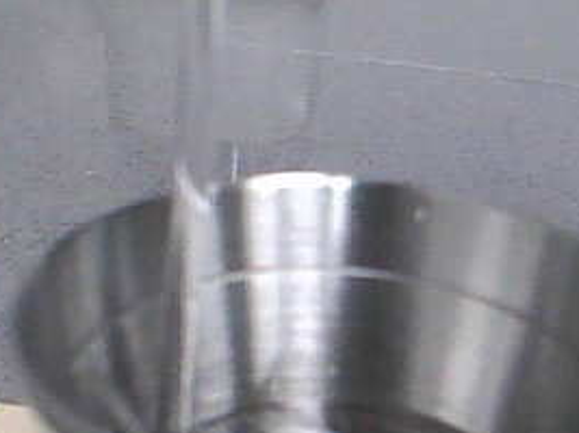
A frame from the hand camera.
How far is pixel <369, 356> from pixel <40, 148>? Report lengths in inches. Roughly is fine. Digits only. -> 18
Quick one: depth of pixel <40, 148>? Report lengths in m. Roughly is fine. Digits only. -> 0.56
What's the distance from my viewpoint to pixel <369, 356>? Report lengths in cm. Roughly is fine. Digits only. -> 13
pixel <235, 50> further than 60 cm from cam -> yes
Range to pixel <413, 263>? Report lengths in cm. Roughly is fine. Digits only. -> 13
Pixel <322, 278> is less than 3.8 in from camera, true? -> no
